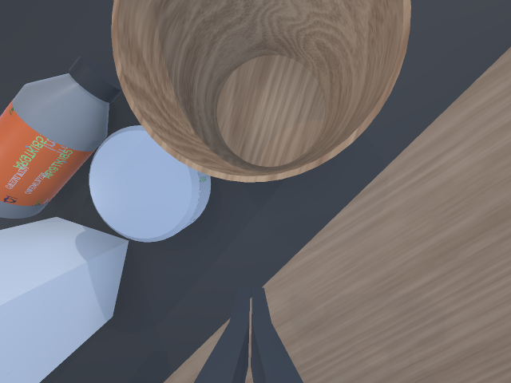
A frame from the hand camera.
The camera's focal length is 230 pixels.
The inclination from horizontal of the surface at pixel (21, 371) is 90°.
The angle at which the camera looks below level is 81°.
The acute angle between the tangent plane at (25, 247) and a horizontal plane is 90°.
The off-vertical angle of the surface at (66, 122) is 40°.
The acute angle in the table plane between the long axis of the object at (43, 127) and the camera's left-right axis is 43°.
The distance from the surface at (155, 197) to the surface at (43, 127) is 8 cm.
